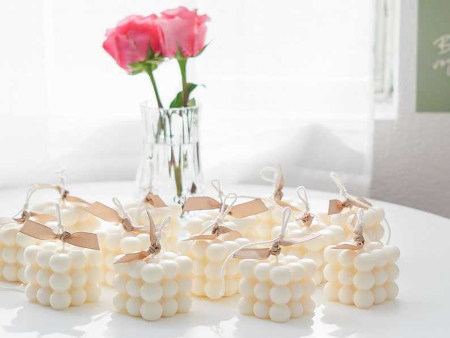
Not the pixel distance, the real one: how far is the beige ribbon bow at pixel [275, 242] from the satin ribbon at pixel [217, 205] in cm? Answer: approx 11.0cm
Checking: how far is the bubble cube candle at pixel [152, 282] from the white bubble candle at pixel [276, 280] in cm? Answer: Just about 9.4cm.
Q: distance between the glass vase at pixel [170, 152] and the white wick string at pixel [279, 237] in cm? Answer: Roughly 25.4cm in a straight line.
